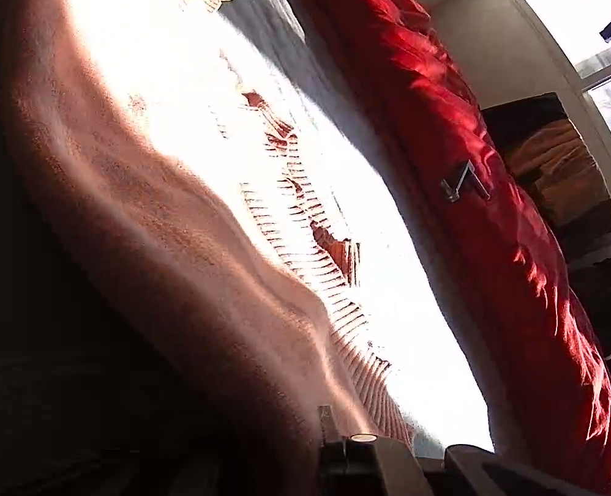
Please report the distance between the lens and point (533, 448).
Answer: Approximately 62.1 cm
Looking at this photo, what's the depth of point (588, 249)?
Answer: Approximately 158.3 cm
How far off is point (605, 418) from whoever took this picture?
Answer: Approximately 60.9 cm
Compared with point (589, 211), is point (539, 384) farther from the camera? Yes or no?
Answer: No
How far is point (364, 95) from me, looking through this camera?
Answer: Approximately 73.8 cm
